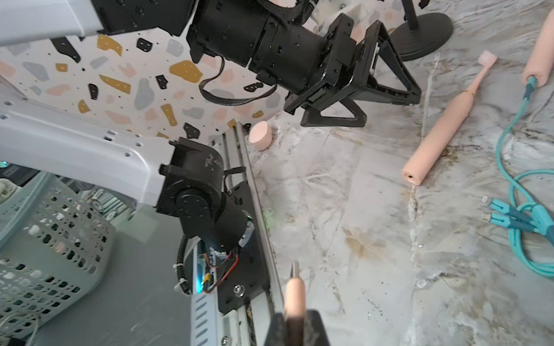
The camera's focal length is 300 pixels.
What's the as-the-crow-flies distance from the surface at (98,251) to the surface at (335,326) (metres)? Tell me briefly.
roughly 0.485 m
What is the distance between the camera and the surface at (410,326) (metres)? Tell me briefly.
I'd say 0.263 m.
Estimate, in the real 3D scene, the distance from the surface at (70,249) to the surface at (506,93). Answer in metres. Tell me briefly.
I get 0.687 m.
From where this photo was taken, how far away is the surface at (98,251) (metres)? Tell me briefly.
The camera is 0.594 m from the surface at (98,251).
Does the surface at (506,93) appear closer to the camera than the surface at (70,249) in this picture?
yes
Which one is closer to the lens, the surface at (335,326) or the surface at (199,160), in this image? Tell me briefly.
Should be the surface at (335,326).
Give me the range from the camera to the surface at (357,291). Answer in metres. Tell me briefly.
Looks like 0.308 m.
